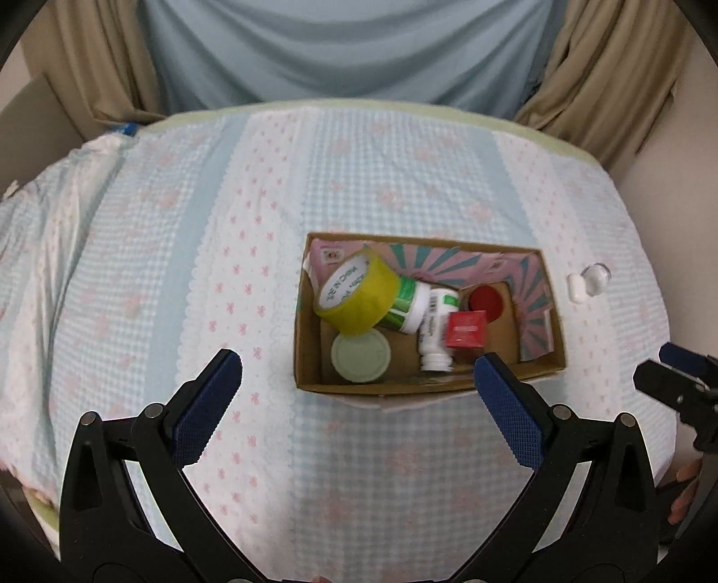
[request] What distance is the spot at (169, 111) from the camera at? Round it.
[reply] approx. 73cm
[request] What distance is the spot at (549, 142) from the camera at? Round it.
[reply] approx. 60cm
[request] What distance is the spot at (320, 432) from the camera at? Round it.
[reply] approx. 31cm
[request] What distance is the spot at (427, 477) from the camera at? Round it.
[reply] approx. 28cm
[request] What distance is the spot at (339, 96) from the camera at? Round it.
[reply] approx. 79cm
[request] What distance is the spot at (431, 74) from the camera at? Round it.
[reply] approx. 70cm
